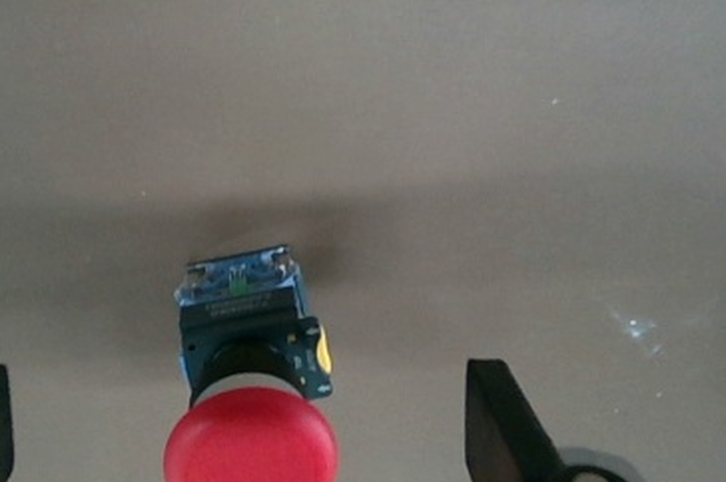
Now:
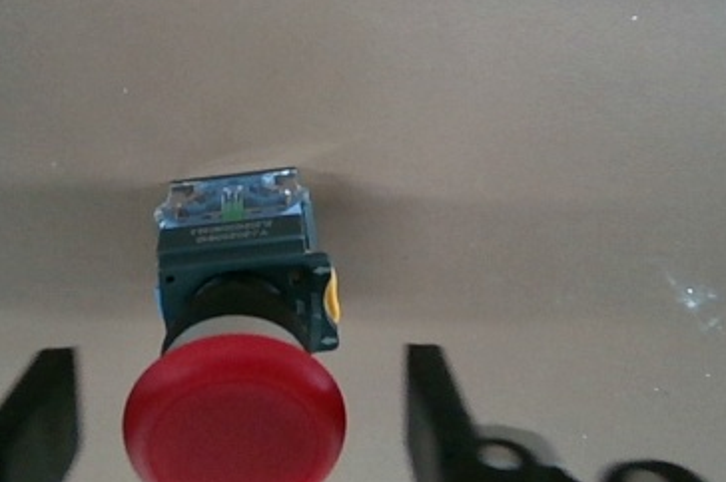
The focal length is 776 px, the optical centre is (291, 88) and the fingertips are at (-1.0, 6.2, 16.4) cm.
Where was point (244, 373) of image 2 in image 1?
[256, 419]
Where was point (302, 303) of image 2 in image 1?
[299, 359]
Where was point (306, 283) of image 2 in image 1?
[301, 343]
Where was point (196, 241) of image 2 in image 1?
[210, 315]
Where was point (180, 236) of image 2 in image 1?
[197, 311]
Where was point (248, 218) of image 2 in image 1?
[251, 292]
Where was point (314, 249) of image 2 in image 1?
[306, 314]
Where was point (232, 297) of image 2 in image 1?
[242, 358]
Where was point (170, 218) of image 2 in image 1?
[188, 296]
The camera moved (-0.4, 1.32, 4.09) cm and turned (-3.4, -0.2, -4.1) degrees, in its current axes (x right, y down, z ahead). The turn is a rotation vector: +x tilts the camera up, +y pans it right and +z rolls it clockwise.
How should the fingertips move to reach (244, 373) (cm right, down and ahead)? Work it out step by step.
In image 1: (256, 419)
Lens distortion: small, but the point shifts too little to triangulate reliably
Estimated depth ≈ 12.6 cm
Right of the camera = (x - centre x) · depth / focal length = (244 - 291) · 12.6 / 776 = -0.8 cm
Down from the camera = (y - centre y) · depth / focal length = (373 - 88) · 12.6 / 776 = 4.6 cm
Offset = (right, down, depth) - fingertips = (-0.8, 4.6, 12.6) - (-1.0, 6.2, 16.4) = (0.2, -1.6, -3.8) cm
Between the fingers? no
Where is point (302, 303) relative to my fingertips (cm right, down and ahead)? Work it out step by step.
In image 1: (299, 359)
Lens distortion: small
With the camera's turn undone = (299, 359) rotated by (3.4, 0.2, 4.1) degrees = (284, 308)
Parallax in x = 284 - 302 = -18 px
Pixels from centre = 284 - 291 = -7 px
Depth = (focal length · move right - pixels from centre · move ahead) / parallax = (776 · (-0.4) - (-7) · 4.09) / (-18) = (-310.4 - (-28.63)) / (-18) = -281.77 / (-18) = 15.7 cm
Right of the camera = (x - centre x) · depth / focal length = (302 - 291) · 15.7 / 776 = 0.2 cm
Down from the camera = (y - centre y) · depth / focal length = (303 - 88) · 15.7 / 776 = 4.3 cm
Offset = (right, down, depth) - fingertips = (0.2, 4.3, 15.7) - (-1.0, 6.2, 16.4) = (1.2, -1.9, -0.7) cm
Between the fingers? no
